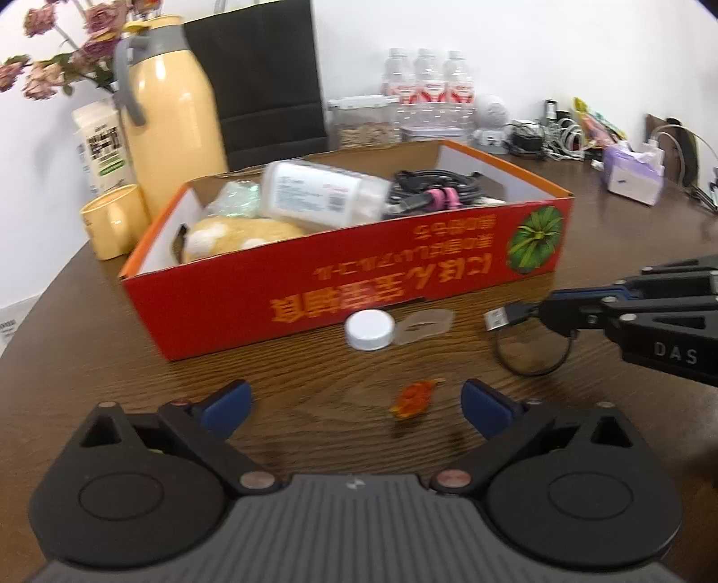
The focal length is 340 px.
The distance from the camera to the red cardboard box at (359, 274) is 0.203 m.
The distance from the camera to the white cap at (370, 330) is 0.206 m.
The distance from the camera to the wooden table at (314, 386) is 0.186 m.
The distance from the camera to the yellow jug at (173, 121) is 0.339 m.
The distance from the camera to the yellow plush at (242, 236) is 0.207 m.
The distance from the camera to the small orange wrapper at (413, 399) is 0.158 m.
